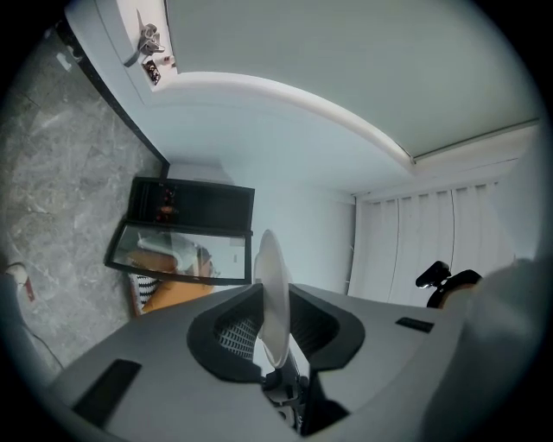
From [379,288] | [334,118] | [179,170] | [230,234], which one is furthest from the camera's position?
[379,288]

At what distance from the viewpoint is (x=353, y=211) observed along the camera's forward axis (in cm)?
192.3

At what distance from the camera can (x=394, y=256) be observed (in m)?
1.331

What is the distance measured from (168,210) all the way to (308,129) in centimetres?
118.4

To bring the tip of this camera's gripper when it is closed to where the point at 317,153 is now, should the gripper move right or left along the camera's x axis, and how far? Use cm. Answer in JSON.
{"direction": "right", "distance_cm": 31.6}

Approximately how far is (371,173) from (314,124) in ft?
2.869

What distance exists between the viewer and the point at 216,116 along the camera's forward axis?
0.599 meters

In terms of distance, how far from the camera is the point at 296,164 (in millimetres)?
1161

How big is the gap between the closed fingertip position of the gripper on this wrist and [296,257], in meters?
1.573

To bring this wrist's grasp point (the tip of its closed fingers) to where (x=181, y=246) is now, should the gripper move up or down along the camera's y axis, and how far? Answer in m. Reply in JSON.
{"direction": "down", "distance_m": 0.127}

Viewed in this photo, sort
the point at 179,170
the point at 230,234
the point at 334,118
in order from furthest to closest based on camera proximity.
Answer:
the point at 179,170
the point at 230,234
the point at 334,118

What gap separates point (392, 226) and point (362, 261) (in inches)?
27.08

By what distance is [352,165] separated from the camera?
1.042m

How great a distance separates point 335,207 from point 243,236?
1452 mm

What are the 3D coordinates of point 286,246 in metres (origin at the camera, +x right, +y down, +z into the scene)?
(0.122, 0.315, 1.571)

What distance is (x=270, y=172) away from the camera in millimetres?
1365

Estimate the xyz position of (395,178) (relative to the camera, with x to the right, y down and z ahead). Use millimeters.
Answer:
(1286, -460, 1093)

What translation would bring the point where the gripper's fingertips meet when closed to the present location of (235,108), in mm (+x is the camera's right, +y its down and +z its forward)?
(-224, -649, 440)

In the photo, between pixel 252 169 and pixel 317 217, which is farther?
pixel 317 217

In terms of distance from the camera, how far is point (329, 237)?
5.785 ft

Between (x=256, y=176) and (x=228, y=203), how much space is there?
0.489 metres

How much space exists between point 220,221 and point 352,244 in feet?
6.260

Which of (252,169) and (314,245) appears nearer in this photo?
(252,169)

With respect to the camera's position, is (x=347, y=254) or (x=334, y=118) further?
(x=347, y=254)

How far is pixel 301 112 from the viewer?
1.870 ft

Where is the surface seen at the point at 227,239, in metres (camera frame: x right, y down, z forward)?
(-0.338, 0.132, 0.873)

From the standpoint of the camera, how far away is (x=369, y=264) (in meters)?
1.681
